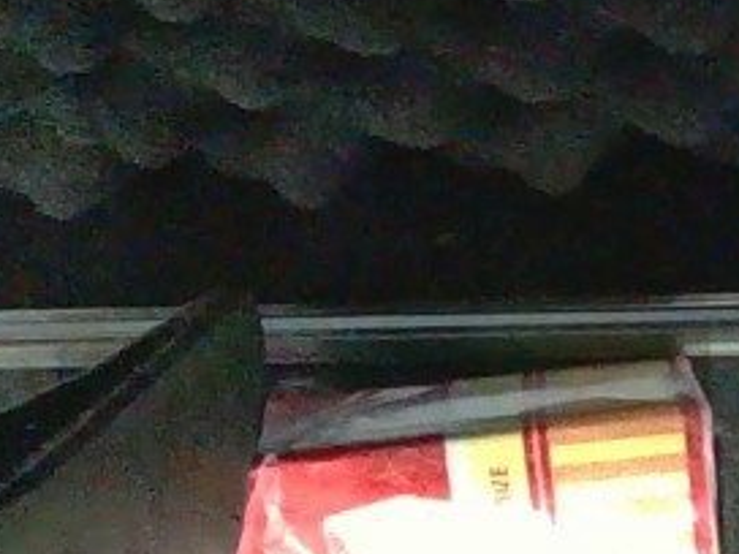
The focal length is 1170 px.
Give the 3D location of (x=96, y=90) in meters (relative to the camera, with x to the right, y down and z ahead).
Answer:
(-0.032, -0.022, 0.142)

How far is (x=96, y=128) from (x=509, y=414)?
63 mm

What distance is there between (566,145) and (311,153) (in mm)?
33

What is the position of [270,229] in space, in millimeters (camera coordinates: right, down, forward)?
(-13, -7, 162)

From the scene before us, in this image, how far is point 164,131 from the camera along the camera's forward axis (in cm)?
14.6

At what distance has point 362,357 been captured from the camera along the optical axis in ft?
0.547

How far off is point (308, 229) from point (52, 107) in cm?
3.6

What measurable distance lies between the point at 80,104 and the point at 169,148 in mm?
12

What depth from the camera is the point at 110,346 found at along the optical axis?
0.175 meters

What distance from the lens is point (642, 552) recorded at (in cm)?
14.6

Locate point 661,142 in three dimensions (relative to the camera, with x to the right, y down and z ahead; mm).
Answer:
(39, -18, 151)

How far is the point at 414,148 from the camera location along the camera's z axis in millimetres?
158

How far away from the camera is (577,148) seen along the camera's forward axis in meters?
0.146

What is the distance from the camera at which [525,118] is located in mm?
143

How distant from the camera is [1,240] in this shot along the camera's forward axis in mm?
170

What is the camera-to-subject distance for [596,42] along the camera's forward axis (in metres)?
0.124
